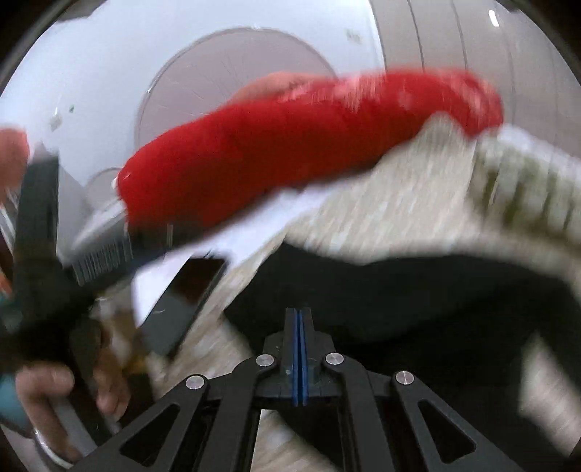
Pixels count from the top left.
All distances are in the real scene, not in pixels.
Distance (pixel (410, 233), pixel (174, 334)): 0.309 m.
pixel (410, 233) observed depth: 0.266 m.
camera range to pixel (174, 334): 0.203 m.
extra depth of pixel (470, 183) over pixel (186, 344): 0.060 m.
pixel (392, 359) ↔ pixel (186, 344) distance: 0.193 m.
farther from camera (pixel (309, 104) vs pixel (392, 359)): Pixel (309, 104).
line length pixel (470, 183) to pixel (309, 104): 0.305 m.
